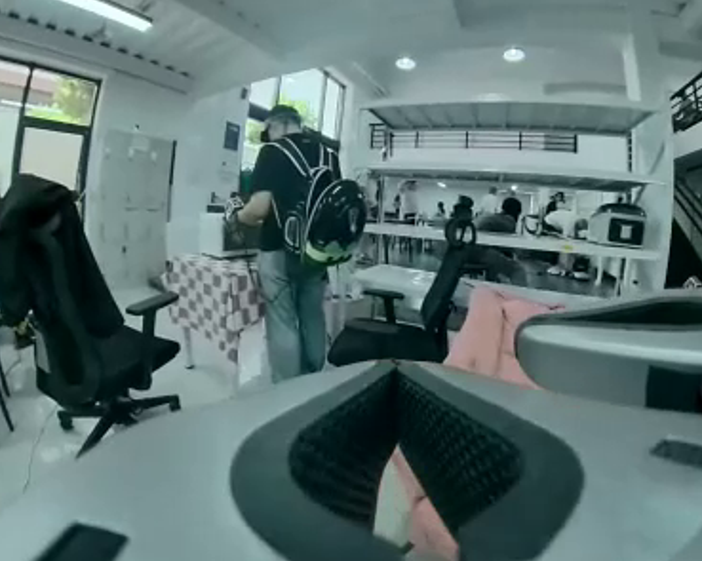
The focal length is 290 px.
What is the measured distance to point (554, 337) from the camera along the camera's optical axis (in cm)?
9.1

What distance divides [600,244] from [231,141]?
4658 millimetres

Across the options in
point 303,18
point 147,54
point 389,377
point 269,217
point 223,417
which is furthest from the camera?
point 147,54

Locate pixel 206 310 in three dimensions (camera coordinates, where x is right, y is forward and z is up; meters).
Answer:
(-0.778, 1.530, -0.180)

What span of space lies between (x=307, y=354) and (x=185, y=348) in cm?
85.2

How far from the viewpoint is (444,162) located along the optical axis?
1492mm

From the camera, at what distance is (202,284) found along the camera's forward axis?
4.995ft

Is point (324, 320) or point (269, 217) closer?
point (269, 217)

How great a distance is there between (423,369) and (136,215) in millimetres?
3976

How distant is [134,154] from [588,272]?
246.59 inches

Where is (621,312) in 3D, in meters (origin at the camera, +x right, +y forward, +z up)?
(0.120, 0.098, -0.021)

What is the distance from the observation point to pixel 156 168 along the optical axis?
121.65 inches

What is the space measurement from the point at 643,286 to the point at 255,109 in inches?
211.22

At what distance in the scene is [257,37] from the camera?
2137 millimetres

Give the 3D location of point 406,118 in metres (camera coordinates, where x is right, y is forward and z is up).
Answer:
(0.380, 1.835, 1.168)

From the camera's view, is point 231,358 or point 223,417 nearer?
point 223,417

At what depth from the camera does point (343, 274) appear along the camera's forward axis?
1956 mm

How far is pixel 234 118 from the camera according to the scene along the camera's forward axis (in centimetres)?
390.6

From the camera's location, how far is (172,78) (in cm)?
295.8

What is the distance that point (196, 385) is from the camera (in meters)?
1.717

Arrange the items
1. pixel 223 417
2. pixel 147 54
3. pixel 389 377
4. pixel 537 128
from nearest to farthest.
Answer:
pixel 223 417
pixel 389 377
pixel 537 128
pixel 147 54

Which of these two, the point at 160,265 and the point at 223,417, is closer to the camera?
the point at 223,417

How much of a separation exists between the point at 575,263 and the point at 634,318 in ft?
15.748
